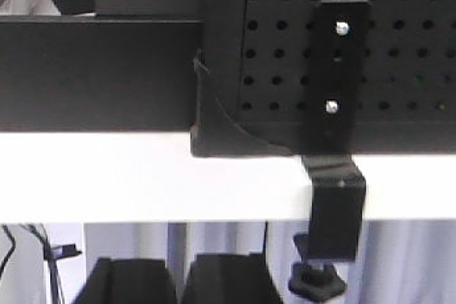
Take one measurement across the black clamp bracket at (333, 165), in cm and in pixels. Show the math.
Physical size ~ 17.9 cm
Edge pixels: (321, 301), (348, 2)
Size in the image = sqrt((348 - 321)**2 + (301 - 2)**2) = 300 px
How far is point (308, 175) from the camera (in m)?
0.37
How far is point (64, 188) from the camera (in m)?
0.36
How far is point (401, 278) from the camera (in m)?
1.33
